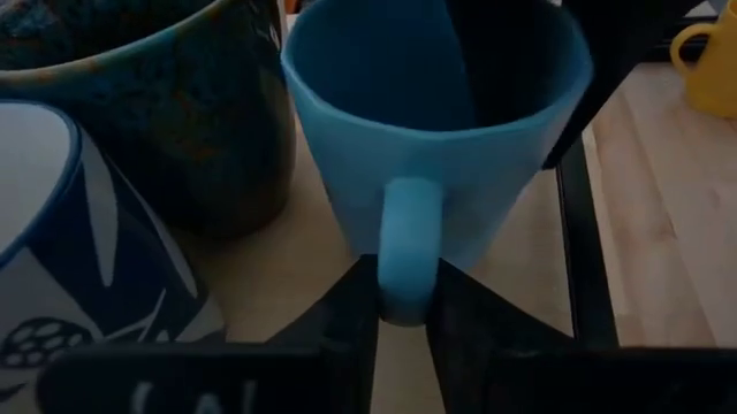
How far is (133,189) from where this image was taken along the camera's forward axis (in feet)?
0.368

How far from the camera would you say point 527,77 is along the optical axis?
0.396ft

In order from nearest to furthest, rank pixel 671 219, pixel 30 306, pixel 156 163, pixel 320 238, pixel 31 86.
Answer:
pixel 30 306
pixel 31 86
pixel 156 163
pixel 320 238
pixel 671 219

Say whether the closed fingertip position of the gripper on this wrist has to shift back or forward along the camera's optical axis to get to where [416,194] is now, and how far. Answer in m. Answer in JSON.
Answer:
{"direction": "back", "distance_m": 0.021}

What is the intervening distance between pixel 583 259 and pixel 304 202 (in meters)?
0.139

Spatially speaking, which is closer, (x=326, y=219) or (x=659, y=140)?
(x=326, y=219)

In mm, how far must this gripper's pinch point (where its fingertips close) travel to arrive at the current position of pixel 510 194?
38

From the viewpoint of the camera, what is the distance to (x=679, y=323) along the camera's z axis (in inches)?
11.12

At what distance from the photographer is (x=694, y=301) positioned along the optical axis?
29.1cm

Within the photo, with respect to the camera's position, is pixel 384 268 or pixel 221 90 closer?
pixel 384 268

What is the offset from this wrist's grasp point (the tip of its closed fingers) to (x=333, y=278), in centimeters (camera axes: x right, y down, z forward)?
(-2.8, 1.4, 6.9)

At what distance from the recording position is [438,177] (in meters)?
0.090

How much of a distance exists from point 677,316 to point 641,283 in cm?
3.2

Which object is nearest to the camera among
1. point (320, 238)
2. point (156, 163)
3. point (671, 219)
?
point (156, 163)

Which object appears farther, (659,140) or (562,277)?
(659,140)

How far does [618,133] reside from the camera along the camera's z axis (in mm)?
410

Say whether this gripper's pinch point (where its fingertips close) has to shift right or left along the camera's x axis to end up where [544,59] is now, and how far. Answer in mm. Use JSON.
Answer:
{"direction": "right", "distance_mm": 43}

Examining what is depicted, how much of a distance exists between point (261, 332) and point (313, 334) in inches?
4.57

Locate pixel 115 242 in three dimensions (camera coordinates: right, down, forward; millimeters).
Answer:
(-64, 8, 93)

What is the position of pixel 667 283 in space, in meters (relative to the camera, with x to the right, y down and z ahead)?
(0.243, 0.060, 0.303)

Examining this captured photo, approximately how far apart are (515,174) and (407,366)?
0.302 ft

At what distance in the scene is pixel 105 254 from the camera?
0.090m

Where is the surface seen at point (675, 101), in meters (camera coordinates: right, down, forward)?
(0.353, -0.127, 0.428)

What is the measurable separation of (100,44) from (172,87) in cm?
8.4

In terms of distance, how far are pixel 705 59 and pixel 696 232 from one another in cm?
20.3

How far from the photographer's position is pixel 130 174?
130mm

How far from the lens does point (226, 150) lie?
0.462 feet
